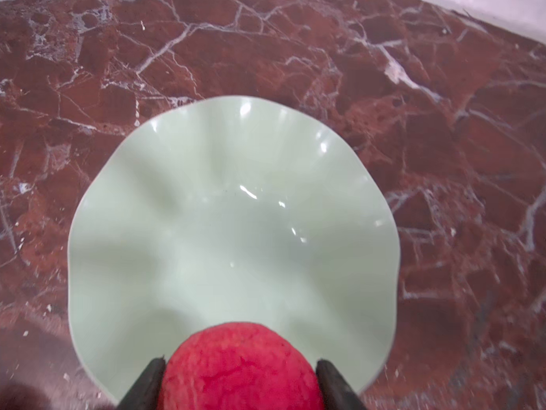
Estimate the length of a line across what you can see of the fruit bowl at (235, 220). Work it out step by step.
Real span ≈ 22.7 cm
Edge pixels: (68, 252), (398, 239)
Apparent span = √((398 - 68)² + (252 - 239)²) = 330 px
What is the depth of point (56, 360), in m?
0.22
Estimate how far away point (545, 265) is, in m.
0.25
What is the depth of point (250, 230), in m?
0.24
